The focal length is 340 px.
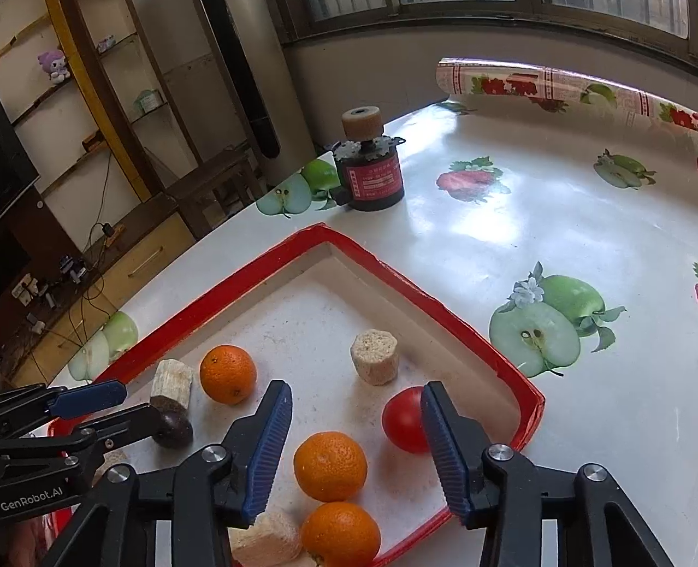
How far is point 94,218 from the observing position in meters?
1.540

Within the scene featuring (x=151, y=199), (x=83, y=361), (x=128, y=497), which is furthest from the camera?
(x=151, y=199)

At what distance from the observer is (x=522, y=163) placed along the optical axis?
0.312 m

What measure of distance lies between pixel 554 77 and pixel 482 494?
433 mm

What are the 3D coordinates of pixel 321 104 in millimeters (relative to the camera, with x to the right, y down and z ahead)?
(-163, -1072, 1807)

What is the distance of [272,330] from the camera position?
23.0 centimetres

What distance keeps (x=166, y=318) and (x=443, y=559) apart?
10.84 inches

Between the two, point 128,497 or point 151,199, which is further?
point 151,199

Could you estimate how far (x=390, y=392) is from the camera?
0.178 m

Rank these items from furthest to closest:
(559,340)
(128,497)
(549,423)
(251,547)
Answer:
(559,340)
(549,423)
(251,547)
(128,497)

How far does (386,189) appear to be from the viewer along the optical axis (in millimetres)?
293

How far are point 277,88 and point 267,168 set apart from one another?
0.506 m

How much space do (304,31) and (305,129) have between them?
634mm

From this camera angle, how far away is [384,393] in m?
0.178

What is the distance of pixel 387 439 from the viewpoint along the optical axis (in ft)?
0.523

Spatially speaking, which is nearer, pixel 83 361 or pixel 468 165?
pixel 83 361

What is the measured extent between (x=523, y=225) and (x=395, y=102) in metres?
1.477

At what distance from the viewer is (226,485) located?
0.067m

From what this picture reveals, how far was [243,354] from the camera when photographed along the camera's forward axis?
19.5cm

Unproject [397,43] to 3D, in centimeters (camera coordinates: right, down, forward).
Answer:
(20.8, -107.3, 120.8)

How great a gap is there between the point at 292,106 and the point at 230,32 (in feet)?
1.931

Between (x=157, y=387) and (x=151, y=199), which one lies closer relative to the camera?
(x=157, y=387)

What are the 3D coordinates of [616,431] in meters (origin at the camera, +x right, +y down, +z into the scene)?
(0.144, 0.077, 0.124)
